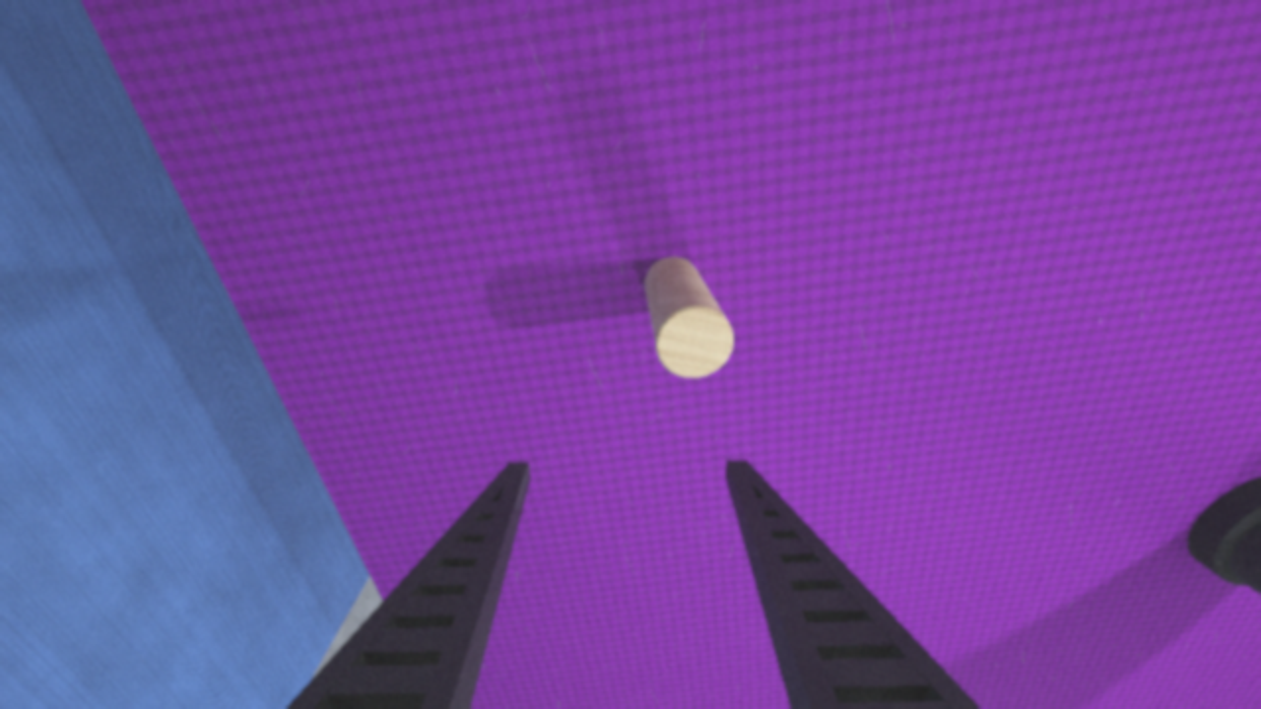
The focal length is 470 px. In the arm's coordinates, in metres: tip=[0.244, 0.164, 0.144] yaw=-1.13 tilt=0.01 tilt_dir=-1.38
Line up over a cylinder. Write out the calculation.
Cylinder: pixel (686, 320)
Going straight down, the gripper lands at: (622, 277)
Error right in the picture ≈ 0.023 m
Error up in the picture ≈ 0.006 m, ignoring height (the point only appears below the landing spot because of the viewpoint)
Picture right, in the arm's axes = (cos(yaw), sin(yaw)) = (cos(-1.13), sin(-1.13)) = (0.427, -0.904)
Picture up, in the arm's axes = (-sin(yaw), cos(yaw)) = (0.904, 0.427)
Move = error right × picture right + error up × picture up = 0.023 × (0.427, -0.904) + 0.006 × (0.904, 0.427) = (0.015, -0.018) m
New position = tip + move = (0.244, 0.164) + (0.015, -0.018) = (0.259, 0.146) m
Length of the move = √(0.015² + (-0.018)²) = 0.023 m
Lined up already (within 0.02 m)? 0.023 ≥ 0.02, so no
